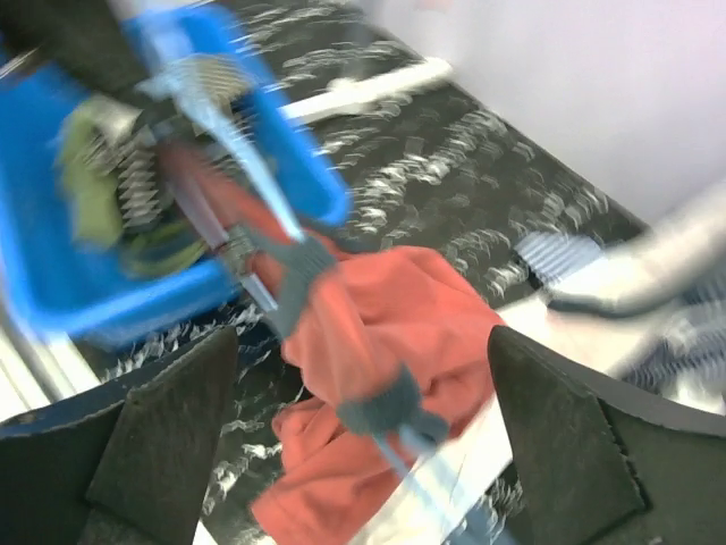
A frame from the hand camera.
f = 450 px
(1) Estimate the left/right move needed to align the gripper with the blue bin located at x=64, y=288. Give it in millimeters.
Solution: left by 294mm
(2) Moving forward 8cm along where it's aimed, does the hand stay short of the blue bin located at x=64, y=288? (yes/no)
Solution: yes
